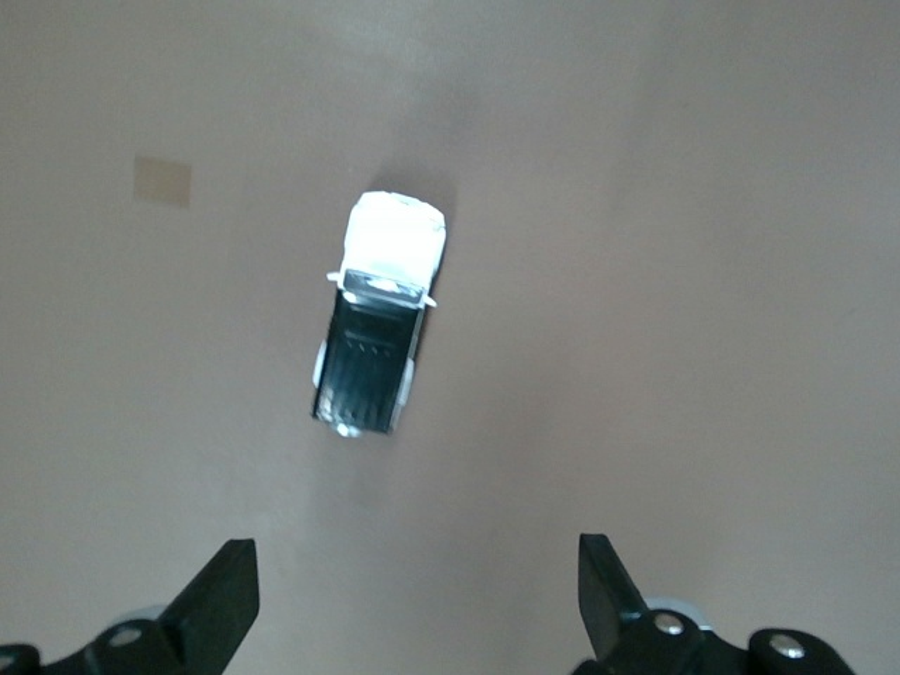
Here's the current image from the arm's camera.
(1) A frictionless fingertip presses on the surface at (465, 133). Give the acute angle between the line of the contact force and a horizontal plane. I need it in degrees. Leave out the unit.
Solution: 90
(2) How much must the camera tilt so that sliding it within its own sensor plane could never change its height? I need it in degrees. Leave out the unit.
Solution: 14
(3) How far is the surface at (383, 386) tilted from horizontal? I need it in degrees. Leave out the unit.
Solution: 7
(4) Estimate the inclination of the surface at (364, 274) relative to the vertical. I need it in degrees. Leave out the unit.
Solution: 60
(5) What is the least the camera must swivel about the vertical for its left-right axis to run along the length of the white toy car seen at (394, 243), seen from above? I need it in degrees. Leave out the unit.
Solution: 77
